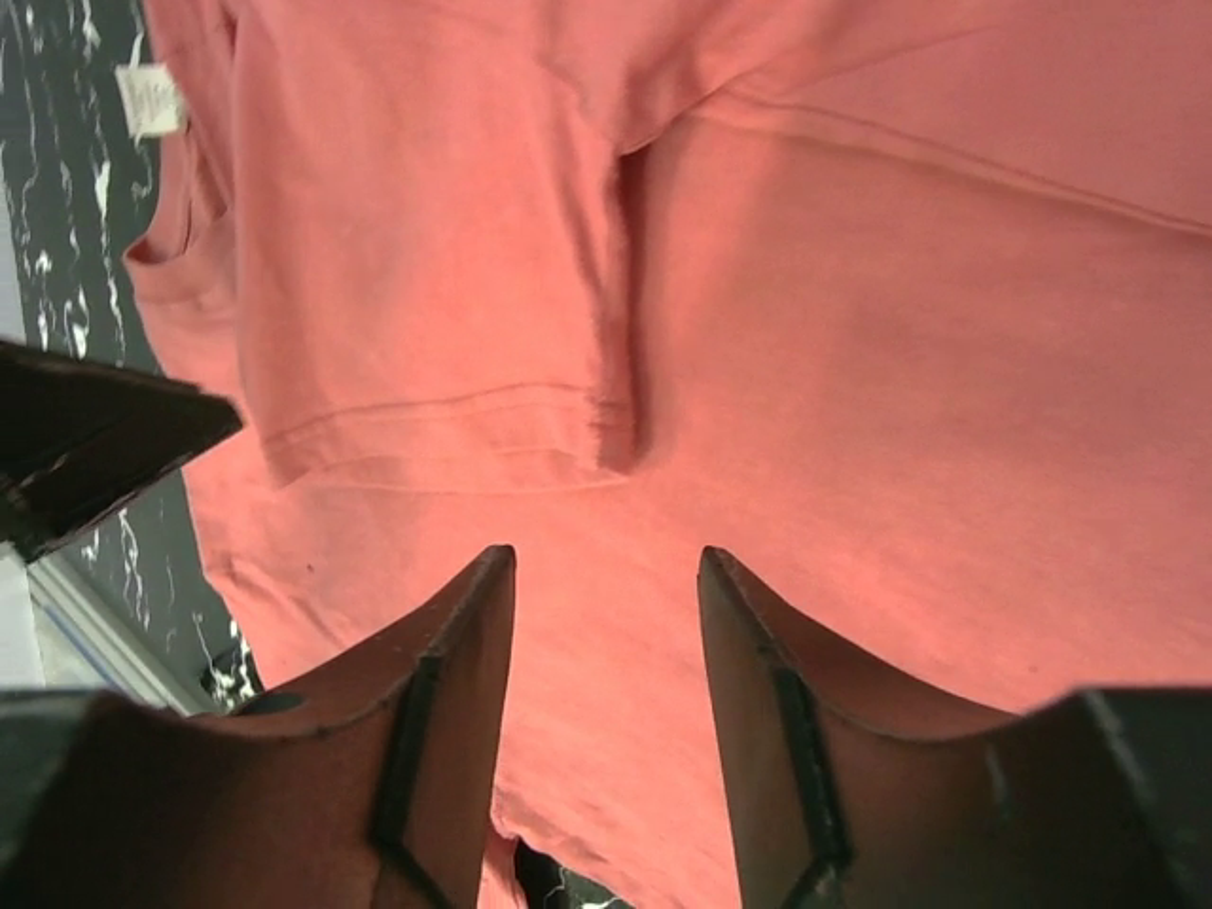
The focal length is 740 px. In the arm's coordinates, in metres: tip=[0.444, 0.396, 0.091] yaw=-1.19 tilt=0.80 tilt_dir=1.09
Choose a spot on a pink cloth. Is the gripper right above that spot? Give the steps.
Pink cloth: pixel (873, 332)
Going straight down, the gripper lands at: (756, 466)
Offset right in the image ~ 0.030 m
Offset up in the image ~ 0.040 m
Image right, in the arm's axes = (cos(yaw), sin(yaw)) = (cos(-1.19), sin(-1.19)) = (0.372, -0.928)
Image up, in the arm's axes = (-sin(yaw), cos(yaw)) = (0.928, 0.372)
Move = offset right * image right + offset up * image up = 0.030 * (0.372, -0.928) + 0.040 * (0.928, 0.372) = (0.048, -0.013) m
Target = tip + move = (0.444, 0.396) + (0.048, -0.013) = (0.492, 0.383) m
Length of the move = sqrt(0.048**2 + (-0.013)**2) = 0.050 m
Lined up (within 0.02 m)? 0.050 >= 0.02, so no
